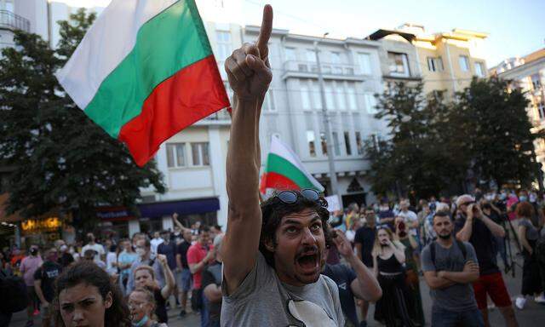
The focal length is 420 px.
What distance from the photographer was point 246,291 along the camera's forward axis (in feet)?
5.51

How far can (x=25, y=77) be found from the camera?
59.2ft

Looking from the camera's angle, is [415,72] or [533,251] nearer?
[533,251]

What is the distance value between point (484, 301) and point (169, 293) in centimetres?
416

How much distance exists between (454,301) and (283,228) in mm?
3418

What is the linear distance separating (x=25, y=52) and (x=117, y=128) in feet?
55.8

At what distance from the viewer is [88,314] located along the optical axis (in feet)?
8.23

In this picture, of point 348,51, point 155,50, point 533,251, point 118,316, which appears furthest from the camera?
point 348,51

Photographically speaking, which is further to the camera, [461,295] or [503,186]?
[503,186]

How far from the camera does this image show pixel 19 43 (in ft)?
59.6

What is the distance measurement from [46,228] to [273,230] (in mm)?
22330

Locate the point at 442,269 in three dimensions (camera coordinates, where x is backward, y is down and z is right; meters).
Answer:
(-4.63, 1.17, 1.88)

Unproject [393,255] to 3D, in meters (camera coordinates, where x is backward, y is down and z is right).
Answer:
(-6.01, 1.31, 1.74)

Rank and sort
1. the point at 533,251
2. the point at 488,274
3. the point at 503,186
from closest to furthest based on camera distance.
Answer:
the point at 488,274
the point at 533,251
the point at 503,186

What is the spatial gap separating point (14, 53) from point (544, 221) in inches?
783

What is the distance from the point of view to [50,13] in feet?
75.0

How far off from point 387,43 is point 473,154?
12.0 metres

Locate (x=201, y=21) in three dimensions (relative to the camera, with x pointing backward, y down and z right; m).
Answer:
(-4.13, -1.40, -0.70)

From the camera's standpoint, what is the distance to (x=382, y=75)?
111ft

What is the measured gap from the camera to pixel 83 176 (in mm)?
17984

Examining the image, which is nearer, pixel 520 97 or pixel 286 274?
pixel 286 274

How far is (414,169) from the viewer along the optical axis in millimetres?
26344

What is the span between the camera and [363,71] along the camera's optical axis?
3281 centimetres
